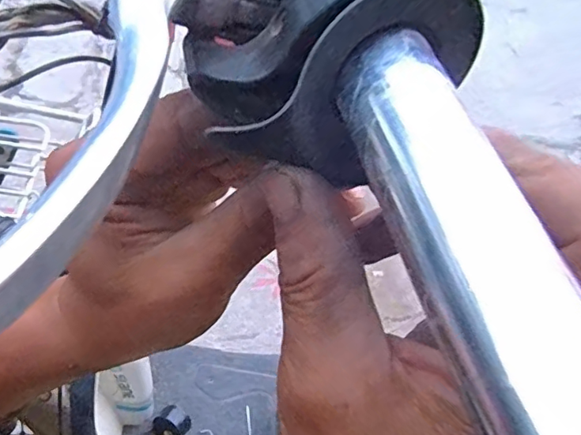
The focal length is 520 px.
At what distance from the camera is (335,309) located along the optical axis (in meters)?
0.140

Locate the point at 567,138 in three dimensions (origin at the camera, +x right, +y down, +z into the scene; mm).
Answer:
(855, -226, 2031)

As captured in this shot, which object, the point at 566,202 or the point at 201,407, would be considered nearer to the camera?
the point at 566,202

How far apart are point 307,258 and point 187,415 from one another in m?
0.673

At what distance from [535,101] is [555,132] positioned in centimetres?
15.4

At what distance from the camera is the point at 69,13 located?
0.299 m

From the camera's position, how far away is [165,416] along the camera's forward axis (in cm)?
70.4

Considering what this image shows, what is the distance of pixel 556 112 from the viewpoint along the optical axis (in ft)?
6.983

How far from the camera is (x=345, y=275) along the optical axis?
0.141 metres

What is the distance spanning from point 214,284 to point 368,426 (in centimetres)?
6.9

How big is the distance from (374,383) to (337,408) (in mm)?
11

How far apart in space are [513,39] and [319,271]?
250.2 centimetres

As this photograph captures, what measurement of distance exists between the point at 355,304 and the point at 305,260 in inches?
0.68

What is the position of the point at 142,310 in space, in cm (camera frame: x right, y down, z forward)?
(-5.3, 3.3, 17.9)

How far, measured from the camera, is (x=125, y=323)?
18.5cm

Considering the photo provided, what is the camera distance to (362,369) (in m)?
0.137

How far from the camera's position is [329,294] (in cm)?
14.0

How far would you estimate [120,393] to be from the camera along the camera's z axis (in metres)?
0.607

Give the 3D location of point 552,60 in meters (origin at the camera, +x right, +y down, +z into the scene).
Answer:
(0.919, -0.549, 2.358)
